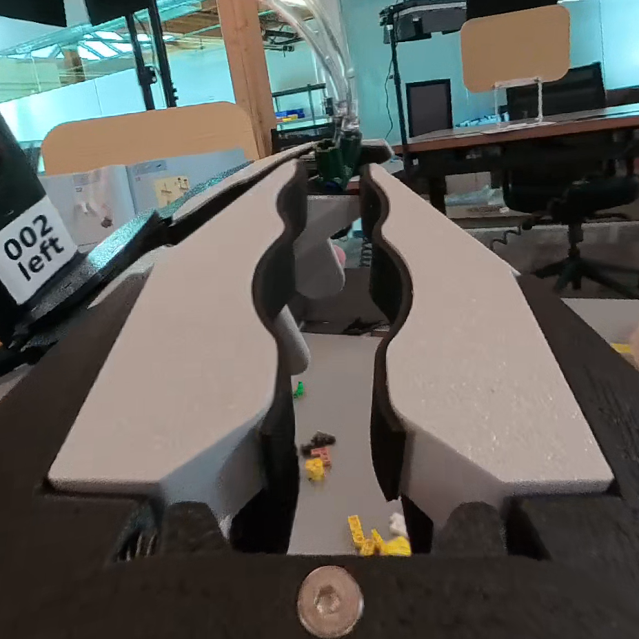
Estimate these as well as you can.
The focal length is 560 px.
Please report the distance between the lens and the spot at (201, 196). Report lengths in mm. around 212mm
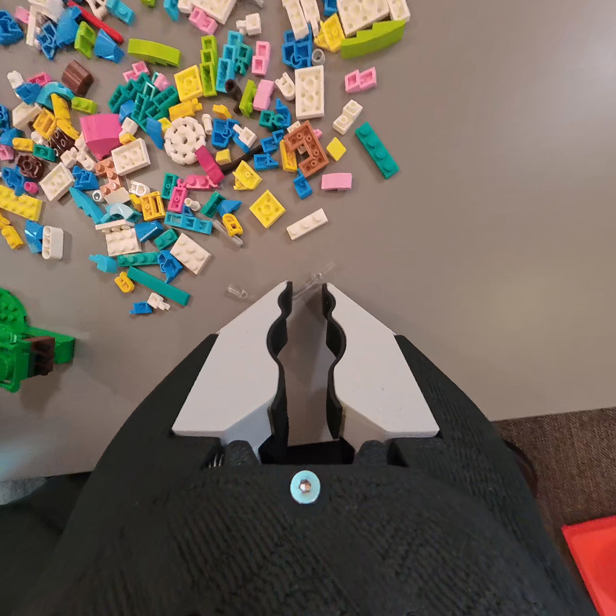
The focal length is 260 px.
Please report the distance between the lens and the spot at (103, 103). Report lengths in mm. around 177mm
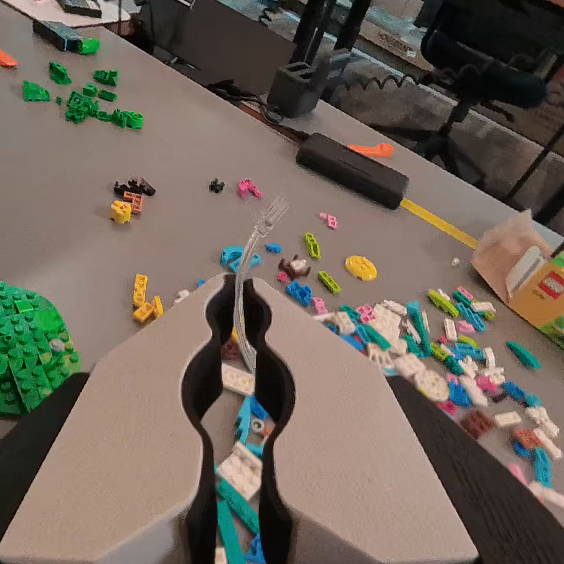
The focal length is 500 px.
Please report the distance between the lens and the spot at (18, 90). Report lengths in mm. around 501mm
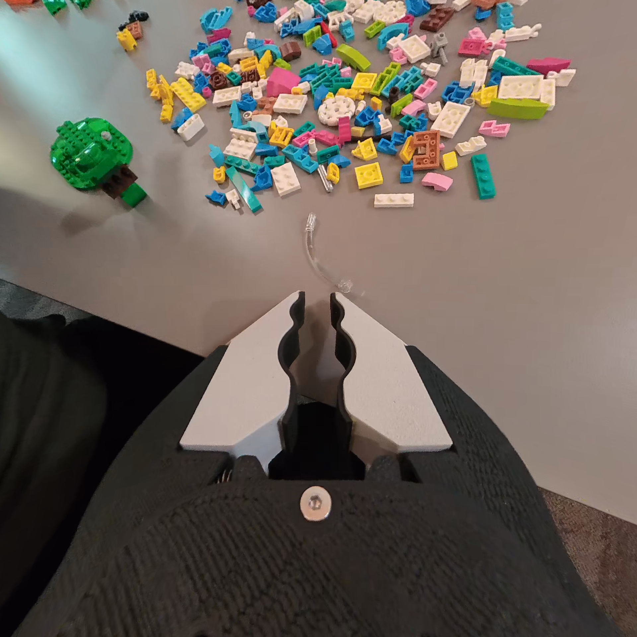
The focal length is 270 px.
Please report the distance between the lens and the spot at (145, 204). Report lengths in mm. around 212mm
